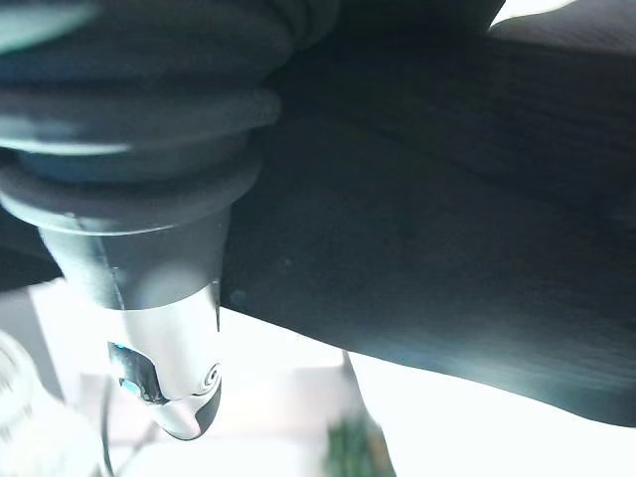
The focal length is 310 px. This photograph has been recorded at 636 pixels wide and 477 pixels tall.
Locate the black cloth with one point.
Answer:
[447, 248]

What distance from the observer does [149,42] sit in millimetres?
67

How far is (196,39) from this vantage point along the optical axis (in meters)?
0.063

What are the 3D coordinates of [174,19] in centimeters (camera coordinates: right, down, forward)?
(-2.7, -4.9, 6.5)

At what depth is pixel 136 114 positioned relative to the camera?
7.3cm

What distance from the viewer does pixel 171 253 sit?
81mm

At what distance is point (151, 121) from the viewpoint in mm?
74

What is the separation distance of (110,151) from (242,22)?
45 mm

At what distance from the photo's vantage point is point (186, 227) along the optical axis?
75mm

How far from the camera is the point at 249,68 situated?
0.066 metres

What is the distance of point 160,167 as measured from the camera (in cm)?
7.4

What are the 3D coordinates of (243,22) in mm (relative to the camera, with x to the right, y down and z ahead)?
(-11, -42, 56)
